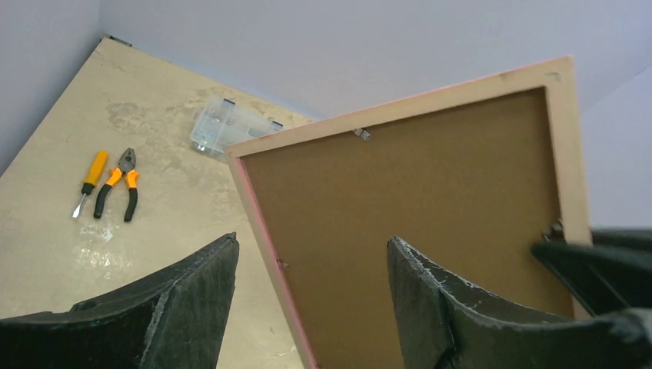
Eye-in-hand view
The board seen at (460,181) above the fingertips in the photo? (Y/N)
Y.
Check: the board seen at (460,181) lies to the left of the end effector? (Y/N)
N
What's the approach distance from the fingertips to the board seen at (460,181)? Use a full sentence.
Along the tool axis, the board seen at (460,181) sits beyond the tool tip by 9.4 cm.
